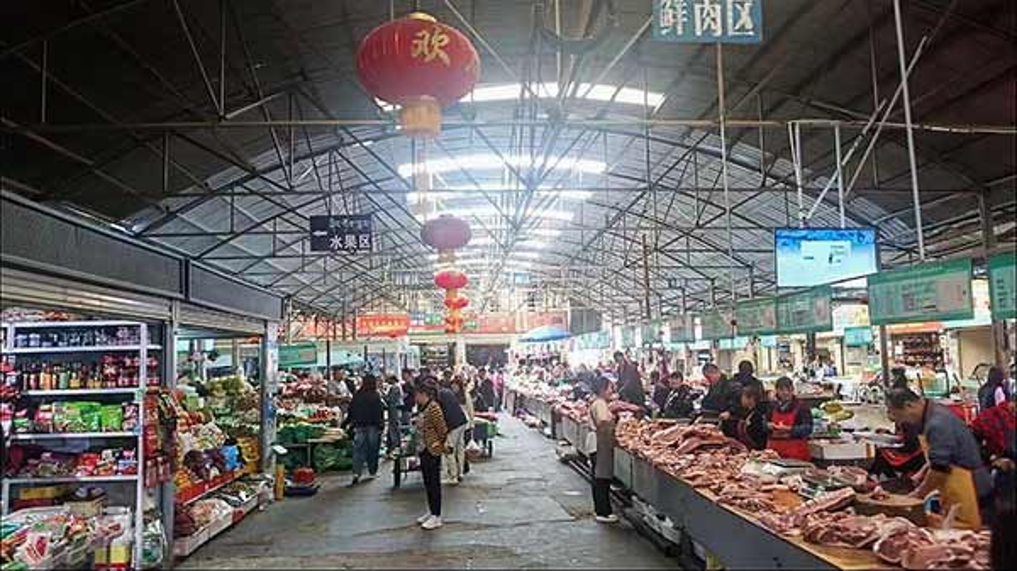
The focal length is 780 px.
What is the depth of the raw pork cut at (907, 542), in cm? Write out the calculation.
Edges: (879, 557), (924, 528)
Real size ≈ 26.0 cm
Size in the image = √((924 − 879)² + (557 − 528)²) = 54 px
Distance = focal length × real size ÷ size in the image = 780 × 26.0 ÷ 54 = 375.6 cm
